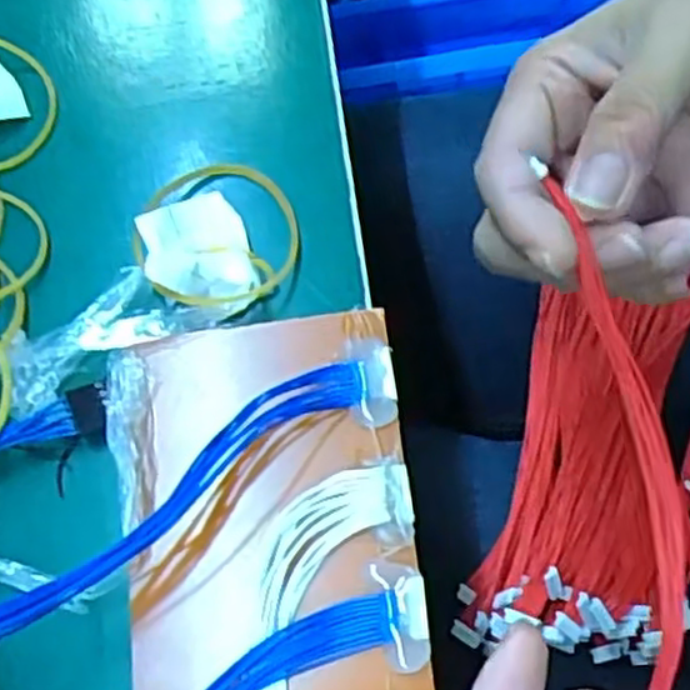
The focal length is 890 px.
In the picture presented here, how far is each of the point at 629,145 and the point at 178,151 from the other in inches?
5.30

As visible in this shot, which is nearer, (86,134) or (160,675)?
(160,675)

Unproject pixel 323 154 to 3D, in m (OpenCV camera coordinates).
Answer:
(-0.007, -0.058, 0.276)

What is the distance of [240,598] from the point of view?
0.217m

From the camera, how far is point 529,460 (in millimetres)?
344

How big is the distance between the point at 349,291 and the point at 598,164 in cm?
7.6

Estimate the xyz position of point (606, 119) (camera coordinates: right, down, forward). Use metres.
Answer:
(0.071, -0.061, 0.245)

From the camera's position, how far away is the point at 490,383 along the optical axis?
0.425 m

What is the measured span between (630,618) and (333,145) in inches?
7.40

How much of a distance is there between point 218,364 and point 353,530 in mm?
59

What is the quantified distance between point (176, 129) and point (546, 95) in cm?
11.5

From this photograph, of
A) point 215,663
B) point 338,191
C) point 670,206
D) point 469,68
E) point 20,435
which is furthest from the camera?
point 469,68

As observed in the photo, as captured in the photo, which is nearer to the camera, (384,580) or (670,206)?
(384,580)

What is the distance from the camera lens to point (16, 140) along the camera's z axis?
284 mm

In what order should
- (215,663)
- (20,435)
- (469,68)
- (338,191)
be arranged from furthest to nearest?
(469,68) > (338,191) > (20,435) > (215,663)

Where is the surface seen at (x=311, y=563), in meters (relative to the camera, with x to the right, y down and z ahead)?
(-0.008, 0.054, 0.219)

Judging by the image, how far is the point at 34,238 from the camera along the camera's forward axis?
270mm

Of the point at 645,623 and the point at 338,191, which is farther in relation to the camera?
the point at 645,623

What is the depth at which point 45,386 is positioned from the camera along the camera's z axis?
24.2cm

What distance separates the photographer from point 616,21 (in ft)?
0.896

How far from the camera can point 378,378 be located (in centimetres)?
23.4

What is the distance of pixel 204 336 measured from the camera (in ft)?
0.805
